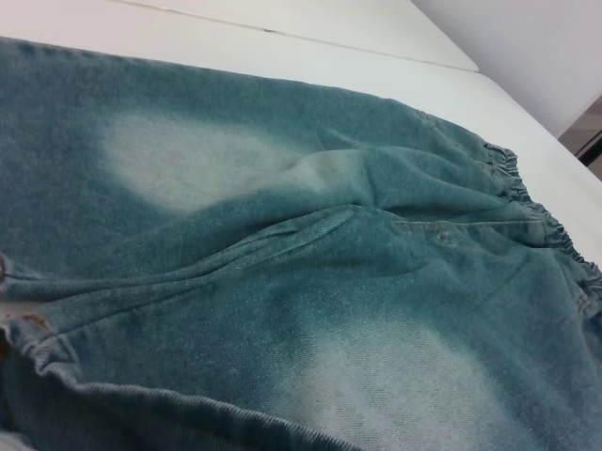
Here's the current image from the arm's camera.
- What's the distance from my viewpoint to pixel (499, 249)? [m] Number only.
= 0.413
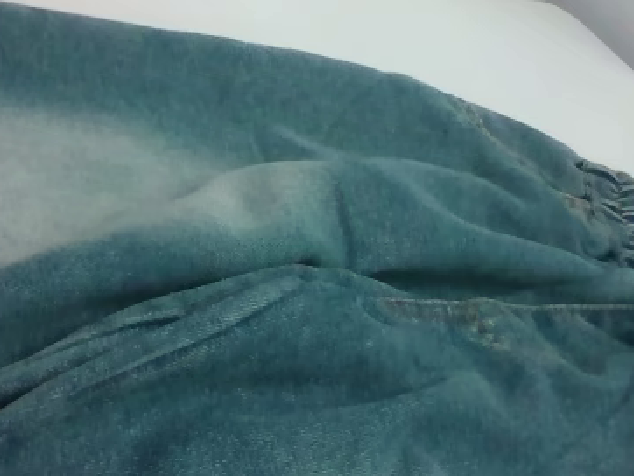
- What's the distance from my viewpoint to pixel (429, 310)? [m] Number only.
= 0.367
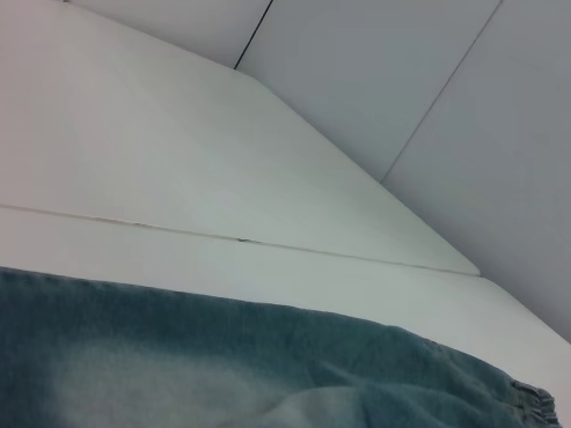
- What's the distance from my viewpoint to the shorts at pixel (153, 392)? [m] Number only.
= 0.350
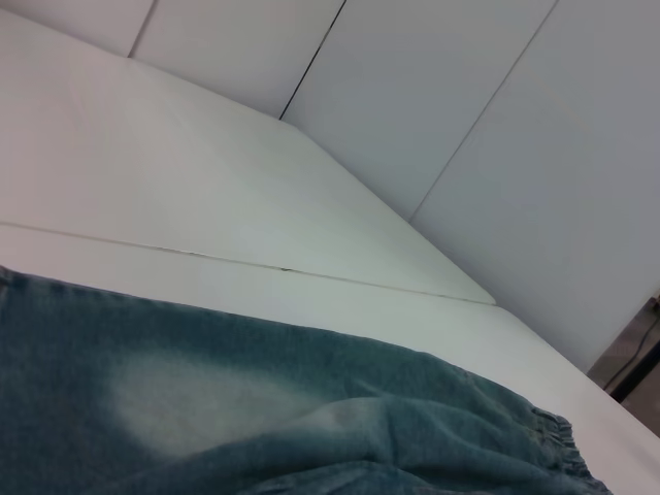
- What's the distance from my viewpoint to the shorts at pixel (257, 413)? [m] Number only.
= 0.367
